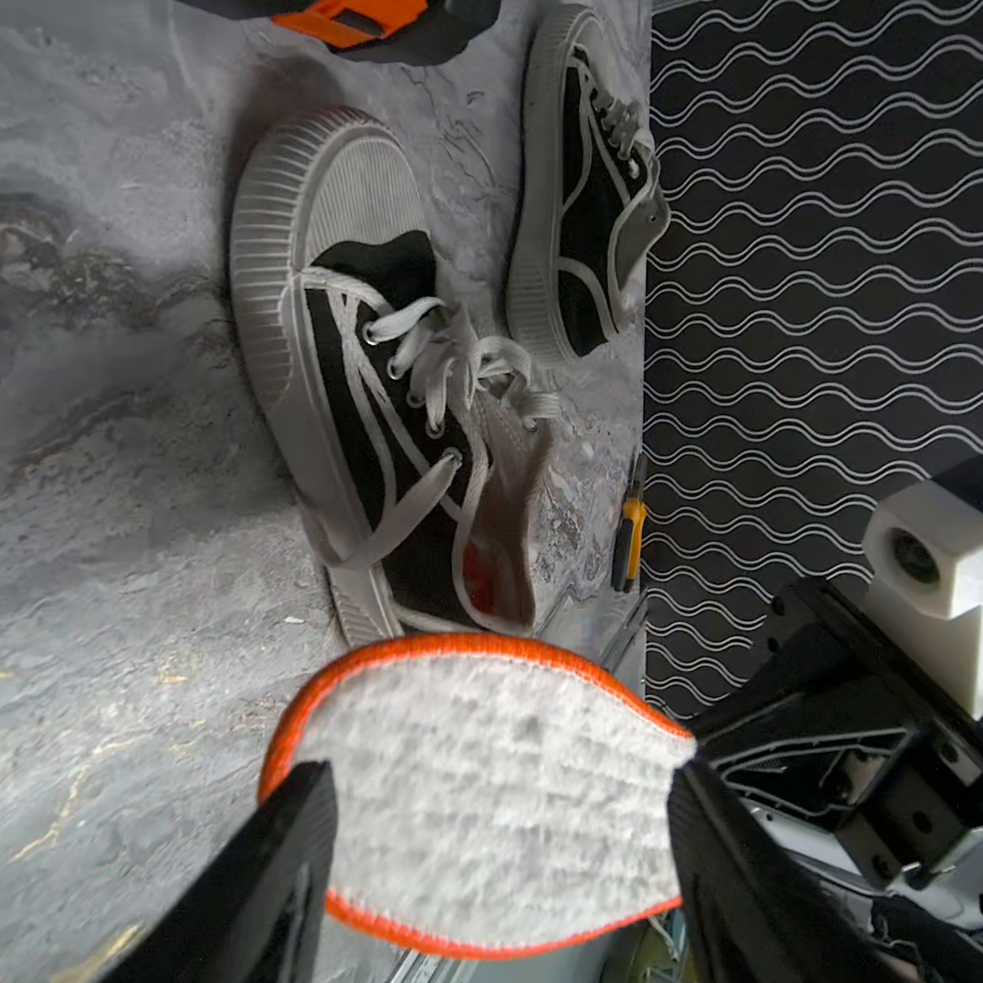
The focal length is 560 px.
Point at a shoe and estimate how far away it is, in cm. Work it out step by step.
Location: (381, 386)
Edges: (271, 428), (509, 340)
Apparent span = sqrt((509 - 271)^2 + (428 - 340)^2) = 254 px
Actual span: about 10.2 cm
Distance from the camera = focal length * actual span / apparent span = 560 * 10.2 / 254 = 22.5 cm
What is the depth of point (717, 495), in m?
0.767
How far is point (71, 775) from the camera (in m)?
0.180
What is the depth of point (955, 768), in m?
0.206
